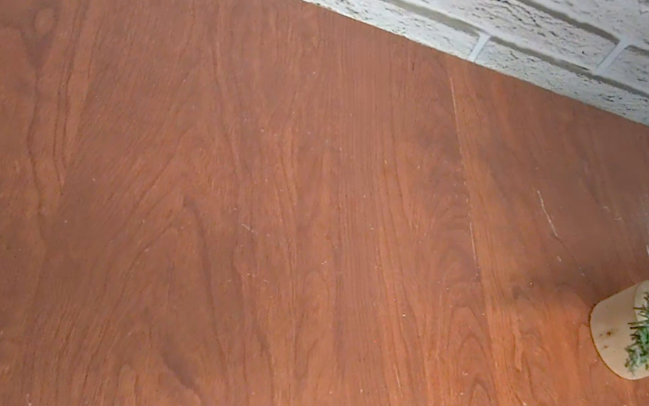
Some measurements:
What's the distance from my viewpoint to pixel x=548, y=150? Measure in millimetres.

around 493mm

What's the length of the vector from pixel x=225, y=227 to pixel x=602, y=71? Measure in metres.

around 0.518m

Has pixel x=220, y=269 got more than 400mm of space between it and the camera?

nope

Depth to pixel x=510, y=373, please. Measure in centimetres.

around 33.4cm

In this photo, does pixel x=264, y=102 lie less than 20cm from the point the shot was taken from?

nope

